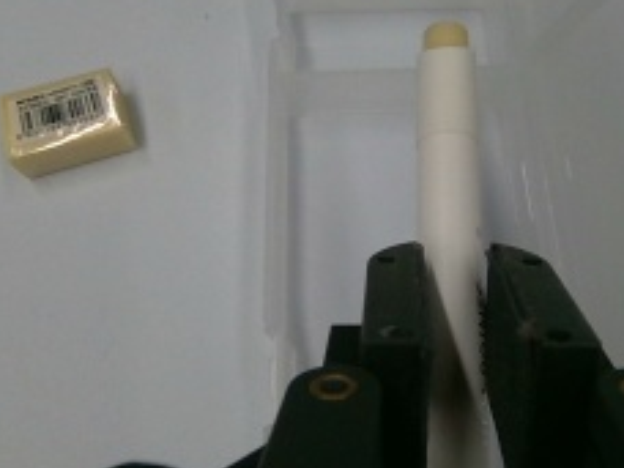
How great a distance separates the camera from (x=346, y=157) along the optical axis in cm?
18.2

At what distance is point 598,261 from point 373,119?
0.263 feet

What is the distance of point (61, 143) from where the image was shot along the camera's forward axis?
7.04 inches

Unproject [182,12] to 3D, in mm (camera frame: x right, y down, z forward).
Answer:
(-43, -75, 210)

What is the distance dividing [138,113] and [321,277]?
80 mm

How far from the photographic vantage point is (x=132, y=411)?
0.518ft

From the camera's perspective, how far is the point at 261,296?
0.547 feet

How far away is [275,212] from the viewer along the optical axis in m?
0.176

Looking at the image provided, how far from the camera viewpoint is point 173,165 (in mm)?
186

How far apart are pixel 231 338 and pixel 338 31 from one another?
0.107 metres

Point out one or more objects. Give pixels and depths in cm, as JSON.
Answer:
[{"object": "tray", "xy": [354, 179], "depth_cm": 17.8}, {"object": "eraser", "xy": [67, 121], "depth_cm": 18.0}, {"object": "white pen", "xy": [447, 154], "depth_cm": 9.3}]

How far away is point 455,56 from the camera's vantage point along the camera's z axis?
0.098 metres

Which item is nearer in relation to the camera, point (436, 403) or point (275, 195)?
point (436, 403)

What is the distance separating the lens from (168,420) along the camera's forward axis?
156mm

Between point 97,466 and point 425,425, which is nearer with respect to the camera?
point 425,425

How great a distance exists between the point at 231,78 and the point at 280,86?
16 mm

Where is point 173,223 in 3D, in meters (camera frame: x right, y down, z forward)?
(-0.039, -0.003, 0.178)
